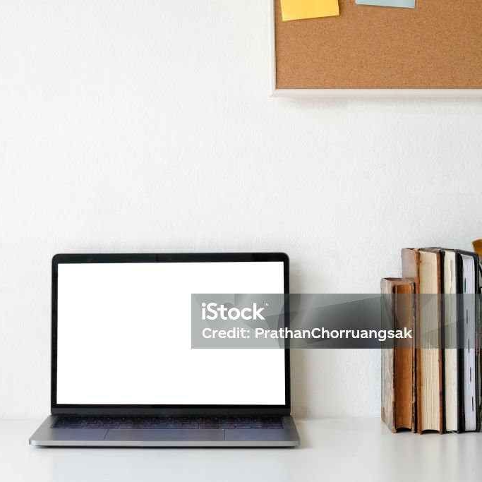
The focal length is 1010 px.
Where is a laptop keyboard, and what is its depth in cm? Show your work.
Position in the image: (167, 422)
Edge pixels: (56, 422), (281, 422)
Size in the image = 281 - 56 = 225 px
Real size ~ 27.2 cm
Distance from the camera = focal length * real size / size in the image = 1010 * 27.2 / 225 = 122.1 cm
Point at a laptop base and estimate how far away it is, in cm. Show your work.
Position in the image: (166, 437)
Edge pixels: (31, 437), (298, 437)
Size in the image = 298 - 31 = 267 px
Real size ~ 30.6 cm
Distance from the camera = focal length * real size / size in the image = 1010 * 30.6 / 267 = 115.8 cm
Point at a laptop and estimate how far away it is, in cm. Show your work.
Position in the image: (157, 355)
Edge pixels: (53, 337), (287, 379)
Size in the image = sqrt((287 - 53)**2 + (379 - 337)**2) = 238 px
Real size ~ 29.3 cm
Distance from the camera = focal length * real size / size in the image = 1010 * 29.3 / 238 = 124.3 cm
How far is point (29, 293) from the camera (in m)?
1.292
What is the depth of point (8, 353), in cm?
129.2
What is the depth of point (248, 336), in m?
1.247
